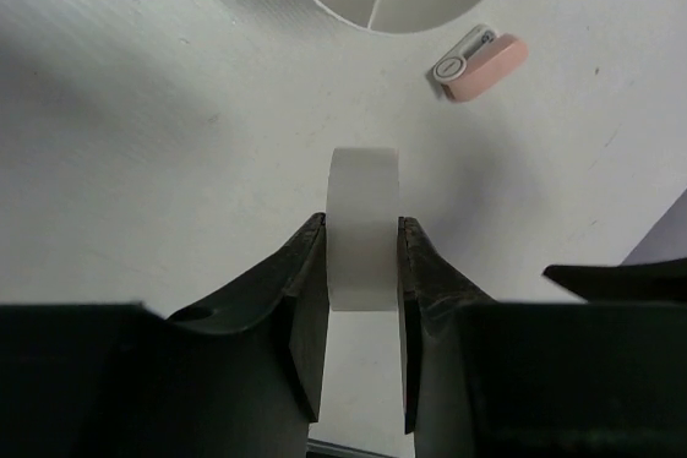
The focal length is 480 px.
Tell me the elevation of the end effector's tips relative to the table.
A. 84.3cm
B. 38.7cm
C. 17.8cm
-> C
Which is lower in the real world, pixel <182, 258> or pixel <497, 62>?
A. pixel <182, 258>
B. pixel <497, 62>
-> A
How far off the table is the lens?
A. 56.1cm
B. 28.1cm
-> B
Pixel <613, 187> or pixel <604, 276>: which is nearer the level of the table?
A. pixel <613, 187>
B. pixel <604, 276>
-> A
